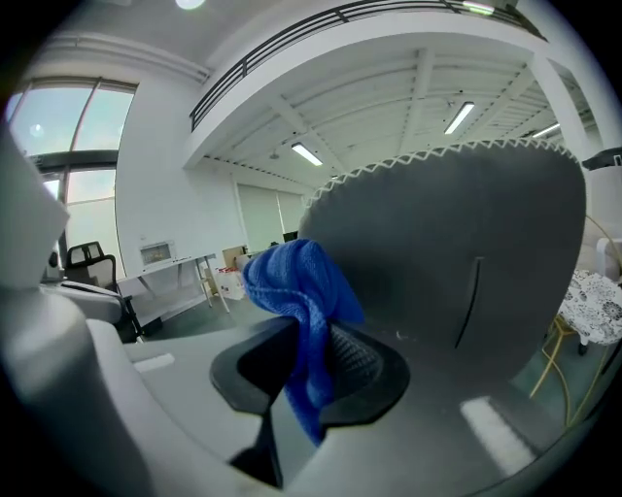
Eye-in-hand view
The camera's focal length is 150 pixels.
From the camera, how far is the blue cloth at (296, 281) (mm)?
99 millimeters
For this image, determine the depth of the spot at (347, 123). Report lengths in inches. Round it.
88 inches
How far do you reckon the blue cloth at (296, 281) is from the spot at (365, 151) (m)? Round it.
4.54 meters
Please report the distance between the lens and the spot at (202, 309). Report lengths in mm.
1746 millimeters
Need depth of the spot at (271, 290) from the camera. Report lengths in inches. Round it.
4 inches
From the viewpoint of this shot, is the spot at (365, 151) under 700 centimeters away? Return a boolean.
true
